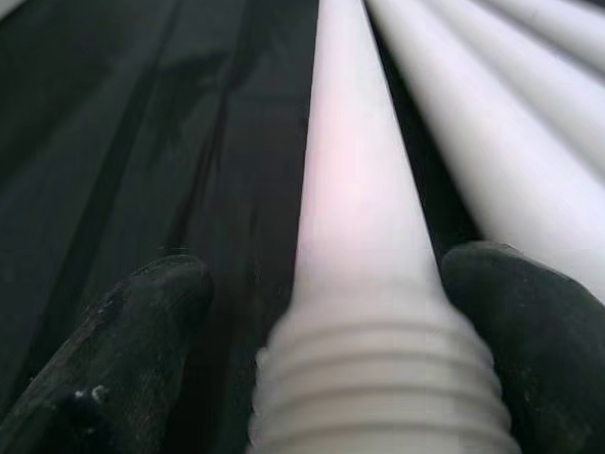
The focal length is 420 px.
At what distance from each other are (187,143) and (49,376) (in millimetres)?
146

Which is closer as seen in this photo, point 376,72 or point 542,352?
point 542,352

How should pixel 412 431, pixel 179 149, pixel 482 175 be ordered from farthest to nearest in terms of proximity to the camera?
pixel 179 149 → pixel 482 175 → pixel 412 431

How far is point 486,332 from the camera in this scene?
2.97 inches

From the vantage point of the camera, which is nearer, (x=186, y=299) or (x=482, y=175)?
(x=186, y=299)

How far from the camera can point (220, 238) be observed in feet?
0.47

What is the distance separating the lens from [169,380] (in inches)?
2.81

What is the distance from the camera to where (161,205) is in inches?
6.16

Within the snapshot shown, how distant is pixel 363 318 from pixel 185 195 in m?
0.11

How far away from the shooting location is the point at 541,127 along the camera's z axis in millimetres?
129

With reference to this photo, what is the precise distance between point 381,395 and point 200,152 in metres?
0.15

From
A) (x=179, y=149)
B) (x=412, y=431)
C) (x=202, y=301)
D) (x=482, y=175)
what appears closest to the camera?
(x=412, y=431)

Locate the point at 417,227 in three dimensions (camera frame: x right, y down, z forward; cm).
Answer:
(2.8, 0.0, 10.4)

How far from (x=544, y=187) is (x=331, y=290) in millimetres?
67

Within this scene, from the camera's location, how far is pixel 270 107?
0.21m

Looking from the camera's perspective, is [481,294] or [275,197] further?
[275,197]

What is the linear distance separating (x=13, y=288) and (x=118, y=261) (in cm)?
3.2

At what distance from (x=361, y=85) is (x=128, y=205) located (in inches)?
3.89

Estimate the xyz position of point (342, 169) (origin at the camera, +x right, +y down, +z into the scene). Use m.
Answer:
(0.011, -0.016, 0.118)

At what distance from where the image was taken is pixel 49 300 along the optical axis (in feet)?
0.40

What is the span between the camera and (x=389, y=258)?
0.300 ft

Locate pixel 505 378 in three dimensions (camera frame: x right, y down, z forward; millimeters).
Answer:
(35, 26, 71)

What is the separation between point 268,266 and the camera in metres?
0.14
